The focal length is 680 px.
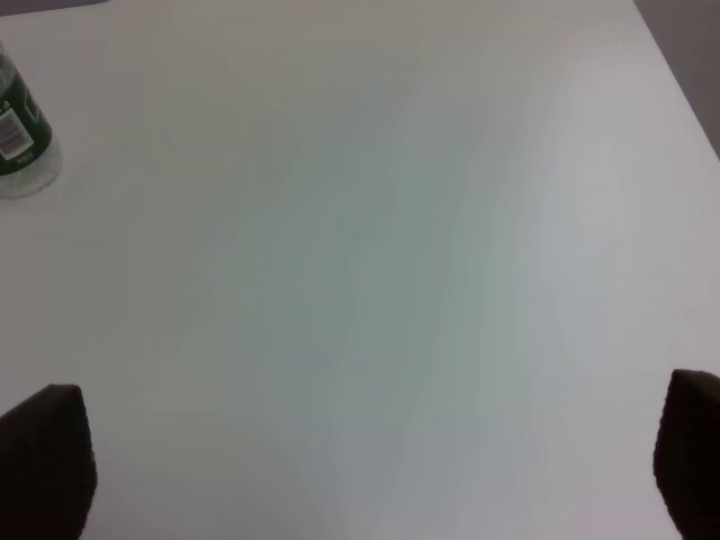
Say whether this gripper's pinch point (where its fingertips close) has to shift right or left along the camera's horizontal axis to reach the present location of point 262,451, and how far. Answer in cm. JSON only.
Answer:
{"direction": "left", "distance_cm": 5.6}

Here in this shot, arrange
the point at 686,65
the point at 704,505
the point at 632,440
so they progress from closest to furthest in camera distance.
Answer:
1. the point at 704,505
2. the point at 632,440
3. the point at 686,65

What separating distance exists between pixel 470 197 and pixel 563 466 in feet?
0.632

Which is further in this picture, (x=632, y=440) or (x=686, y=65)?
(x=686, y=65)

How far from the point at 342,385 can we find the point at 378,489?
2.48 inches

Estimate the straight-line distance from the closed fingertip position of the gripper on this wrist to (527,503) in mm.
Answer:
259

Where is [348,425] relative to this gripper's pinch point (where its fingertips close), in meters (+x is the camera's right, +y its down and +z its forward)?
(-0.010, 0.053, 0.255)

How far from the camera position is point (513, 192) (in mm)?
473

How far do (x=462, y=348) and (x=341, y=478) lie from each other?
10.5cm

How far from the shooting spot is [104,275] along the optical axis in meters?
0.443

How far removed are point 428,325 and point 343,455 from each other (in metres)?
0.095

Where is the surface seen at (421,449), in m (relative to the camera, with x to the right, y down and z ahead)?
(0.034, 0.094, 0.367)

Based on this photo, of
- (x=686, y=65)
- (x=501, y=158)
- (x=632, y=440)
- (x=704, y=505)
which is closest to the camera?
(x=704, y=505)

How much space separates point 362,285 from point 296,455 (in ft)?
0.383

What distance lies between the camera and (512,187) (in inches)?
18.74

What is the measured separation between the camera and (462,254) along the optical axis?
443 millimetres

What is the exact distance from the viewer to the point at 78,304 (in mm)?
430

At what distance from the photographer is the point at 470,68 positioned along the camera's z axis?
55.3 centimetres

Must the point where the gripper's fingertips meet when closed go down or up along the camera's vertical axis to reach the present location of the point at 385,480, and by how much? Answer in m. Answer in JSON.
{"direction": "down", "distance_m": 0.078}

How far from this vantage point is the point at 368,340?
1.335ft

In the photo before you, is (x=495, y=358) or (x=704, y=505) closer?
(x=704, y=505)

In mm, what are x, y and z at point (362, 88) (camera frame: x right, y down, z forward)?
(4, -149, 544)

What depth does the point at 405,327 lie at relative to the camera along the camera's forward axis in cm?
41.1

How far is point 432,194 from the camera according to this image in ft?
1.555

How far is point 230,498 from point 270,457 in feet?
0.095

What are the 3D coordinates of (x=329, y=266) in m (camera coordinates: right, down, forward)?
(-0.019, -0.005, 0.441)

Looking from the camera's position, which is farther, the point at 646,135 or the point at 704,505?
the point at 646,135
